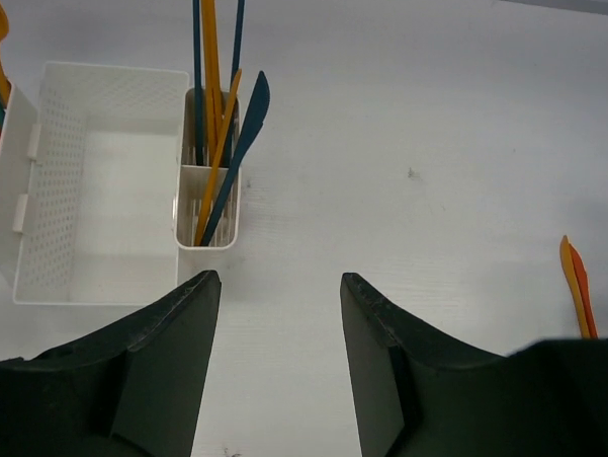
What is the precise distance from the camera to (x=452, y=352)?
0.07 m

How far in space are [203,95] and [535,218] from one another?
408 mm

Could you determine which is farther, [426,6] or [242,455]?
[426,6]

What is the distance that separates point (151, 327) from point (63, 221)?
33.4cm

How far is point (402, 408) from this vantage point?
69mm

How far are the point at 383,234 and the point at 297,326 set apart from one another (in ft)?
0.46

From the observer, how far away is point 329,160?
0.45 meters

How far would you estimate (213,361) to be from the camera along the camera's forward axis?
0.39m

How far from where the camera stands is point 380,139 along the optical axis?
1.537ft

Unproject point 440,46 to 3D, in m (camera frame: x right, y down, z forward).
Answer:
(0.174, -0.233, 0.509)

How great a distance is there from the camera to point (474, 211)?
47.0 centimetres

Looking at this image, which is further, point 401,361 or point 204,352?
point 204,352

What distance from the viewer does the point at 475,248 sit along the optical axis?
460mm

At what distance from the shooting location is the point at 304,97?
0.46 meters

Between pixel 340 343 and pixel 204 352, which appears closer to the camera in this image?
pixel 204 352

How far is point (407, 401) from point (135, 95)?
38.8 cm

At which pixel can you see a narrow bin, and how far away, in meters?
[209,228], 0.314 meters

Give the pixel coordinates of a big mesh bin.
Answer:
(106, 187)

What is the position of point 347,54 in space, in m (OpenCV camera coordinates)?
(0.053, -0.212, 0.485)
